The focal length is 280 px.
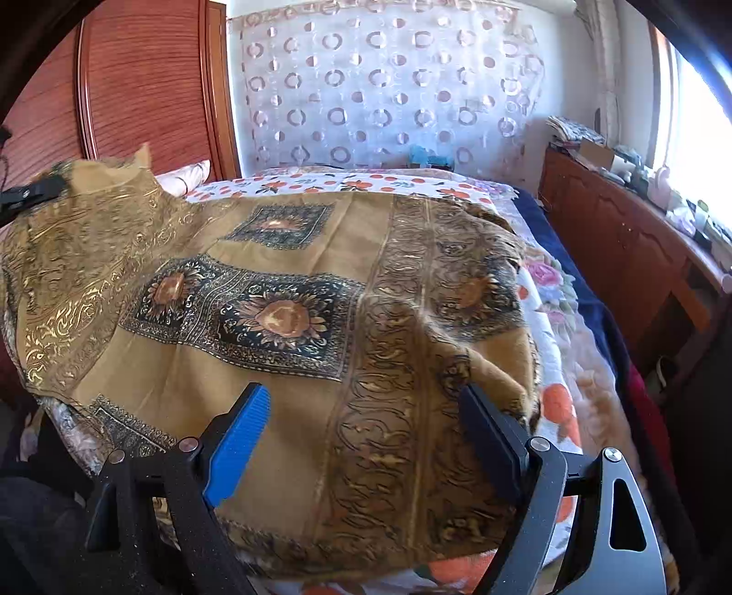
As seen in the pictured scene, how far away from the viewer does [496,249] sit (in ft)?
0.70

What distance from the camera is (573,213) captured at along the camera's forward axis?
127.0 centimetres

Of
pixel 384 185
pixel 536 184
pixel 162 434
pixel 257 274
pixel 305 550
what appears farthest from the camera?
pixel 536 184

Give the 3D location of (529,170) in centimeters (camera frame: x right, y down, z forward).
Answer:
(121.4, -104.8, 163.9)

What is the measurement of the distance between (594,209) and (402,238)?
4.952 ft

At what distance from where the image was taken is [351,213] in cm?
29.3

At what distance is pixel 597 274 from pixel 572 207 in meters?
0.50

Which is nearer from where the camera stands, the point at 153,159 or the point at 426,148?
the point at 153,159

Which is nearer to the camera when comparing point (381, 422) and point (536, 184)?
point (381, 422)

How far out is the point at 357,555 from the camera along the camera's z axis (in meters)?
0.08

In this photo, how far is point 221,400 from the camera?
0.13 metres

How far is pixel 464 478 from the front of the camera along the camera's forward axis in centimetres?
9.8

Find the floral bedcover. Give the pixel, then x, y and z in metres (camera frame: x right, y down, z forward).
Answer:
(554, 293), at (0.496, -0.049, 0.620)

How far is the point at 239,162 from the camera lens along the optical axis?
1.99 m

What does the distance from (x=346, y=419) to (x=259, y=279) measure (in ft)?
0.43

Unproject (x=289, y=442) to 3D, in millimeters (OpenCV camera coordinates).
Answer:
(-35, 60, 118)

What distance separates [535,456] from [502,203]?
1.23 meters

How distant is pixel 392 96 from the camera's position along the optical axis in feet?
5.01
